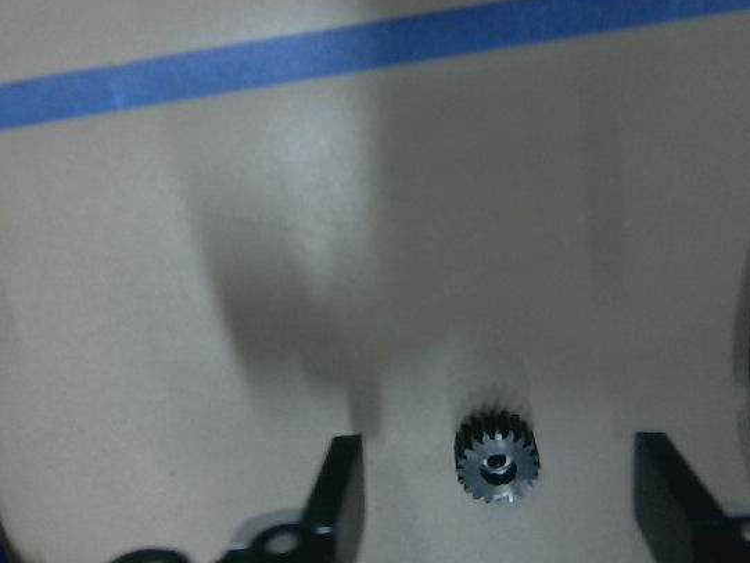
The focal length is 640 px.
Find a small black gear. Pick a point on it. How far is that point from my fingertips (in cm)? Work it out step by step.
Where the fingertips would meet: pixel (497, 463), depth ~ 16.0 cm
Small black gear: pixel (496, 452), depth ~ 16.3 cm
Forward = object depth - fingertip depth = 16.3 - 16.0 = 0.3 cm
Right of the fingertips ~ 0.0 cm
Down from the fingertips ~ -0.2 cm
Total distance = sqrt(forward**2 + right**2 + down**2) = sqrt(0.3**2 + 0.0**2 + (-0.2)**2) = 0.4 cm
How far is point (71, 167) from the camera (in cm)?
14.8
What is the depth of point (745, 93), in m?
0.15
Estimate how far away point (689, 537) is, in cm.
11.7
